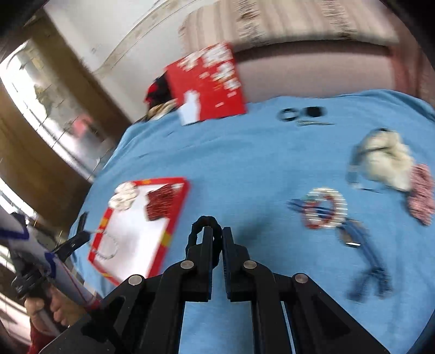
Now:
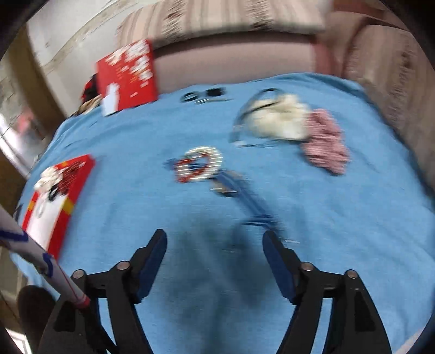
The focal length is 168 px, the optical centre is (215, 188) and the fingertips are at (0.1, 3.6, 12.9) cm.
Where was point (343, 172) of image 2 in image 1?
[429, 224]
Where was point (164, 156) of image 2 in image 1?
[282, 193]
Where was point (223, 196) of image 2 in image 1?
[346, 246]
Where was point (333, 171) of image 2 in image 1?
[425, 224]
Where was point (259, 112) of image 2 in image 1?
[375, 154]
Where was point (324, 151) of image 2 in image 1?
[422, 206]
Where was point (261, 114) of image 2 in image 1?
[376, 157]
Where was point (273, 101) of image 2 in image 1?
[386, 145]
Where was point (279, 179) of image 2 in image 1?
[388, 230]
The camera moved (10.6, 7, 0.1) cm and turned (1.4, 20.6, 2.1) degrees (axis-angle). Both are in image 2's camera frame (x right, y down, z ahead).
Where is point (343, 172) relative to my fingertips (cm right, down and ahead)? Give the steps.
In image 1: (429, 224)
Lens distortion: too large to triangulate
Depth ~ 18.7 cm
Right of the camera ~ 18.3 cm
Down from the camera ~ -2.3 cm
Offset = (right, down, depth) - fingertips = (18.3, -2.3, 18.7) - (0.1, 3.6, 12.9) = (18.2, -5.9, 5.8) cm
Would closing now pinch that exact spot? no
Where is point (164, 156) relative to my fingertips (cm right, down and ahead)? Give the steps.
In image 1: (282, 193)
Lens distortion: too large to triangulate
Depth ~ 28.2 cm
Right of the camera ~ -9.0 cm
Down from the camera ~ -5.6 cm
Offset = (right, down, depth) - fingertips = (-9.0, -5.6, 28.2) - (0.1, 3.6, 12.9) = (-9.1, -9.2, 15.3) cm
Would closing now pinch that exact spot? no
